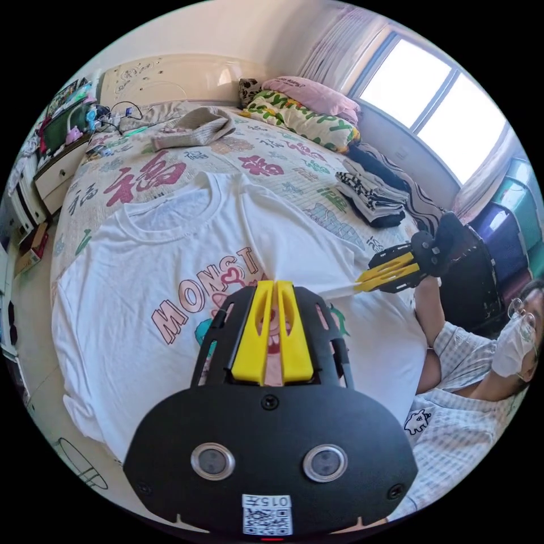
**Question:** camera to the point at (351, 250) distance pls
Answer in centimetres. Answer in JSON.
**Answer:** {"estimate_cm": 30.8}

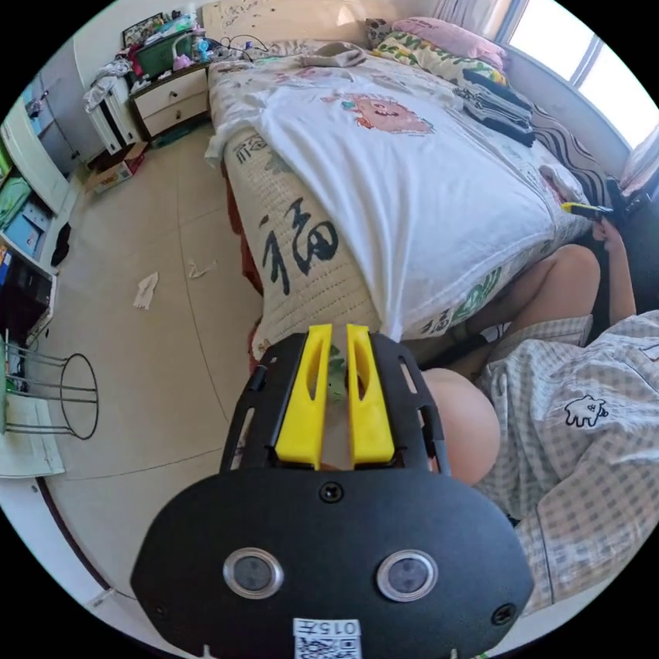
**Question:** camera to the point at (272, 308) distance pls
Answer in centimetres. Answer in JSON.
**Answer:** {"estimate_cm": 25.8}

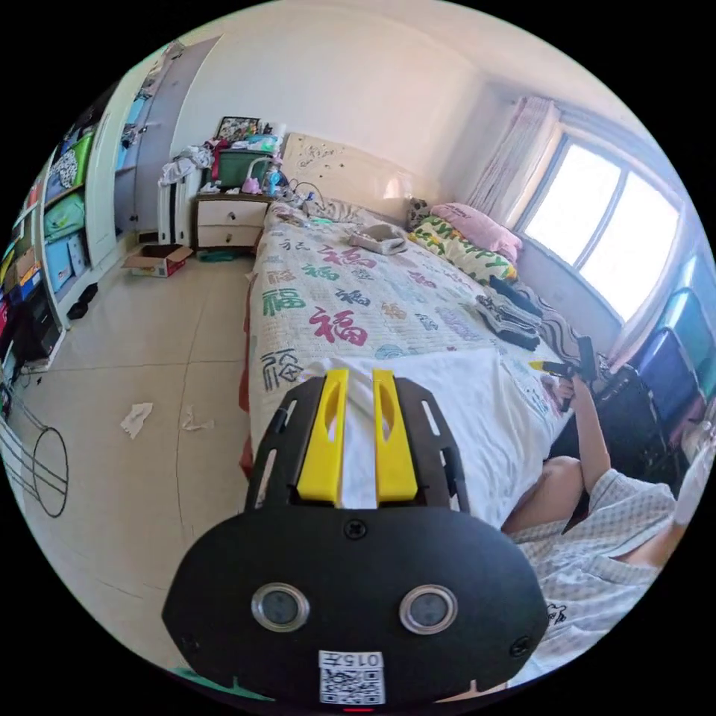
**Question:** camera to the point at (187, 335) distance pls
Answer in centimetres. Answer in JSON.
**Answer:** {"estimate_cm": 79.6}

